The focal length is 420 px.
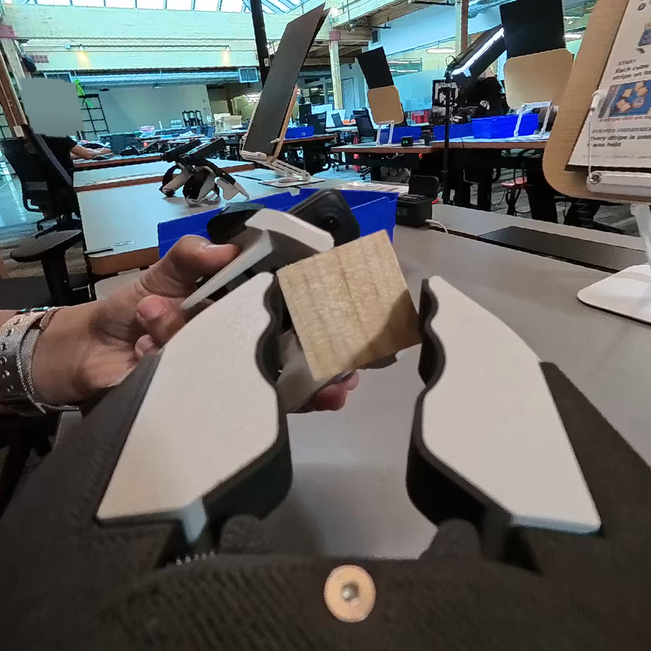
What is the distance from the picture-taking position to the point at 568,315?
0.433 metres

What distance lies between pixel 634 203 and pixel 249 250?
41.3 centimetres

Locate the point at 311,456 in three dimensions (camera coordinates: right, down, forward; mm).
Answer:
(-8, 89, 300)

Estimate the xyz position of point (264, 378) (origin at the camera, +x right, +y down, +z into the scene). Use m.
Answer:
(-0.012, 0.011, 0.089)

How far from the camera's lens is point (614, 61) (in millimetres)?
383

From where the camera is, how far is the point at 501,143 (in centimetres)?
190.5

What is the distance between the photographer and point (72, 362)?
0.263 meters

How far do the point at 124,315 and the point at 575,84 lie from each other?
0.488 meters

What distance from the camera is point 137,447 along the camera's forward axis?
0.250 ft

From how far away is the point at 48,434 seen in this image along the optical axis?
129.8cm

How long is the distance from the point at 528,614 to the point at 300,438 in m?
0.275

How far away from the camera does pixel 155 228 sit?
91.2 centimetres

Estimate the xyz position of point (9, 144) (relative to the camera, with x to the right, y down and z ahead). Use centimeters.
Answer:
(-270.1, -158.4, 372.4)

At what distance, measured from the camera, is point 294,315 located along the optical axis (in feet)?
0.432

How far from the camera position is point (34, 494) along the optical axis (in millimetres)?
70
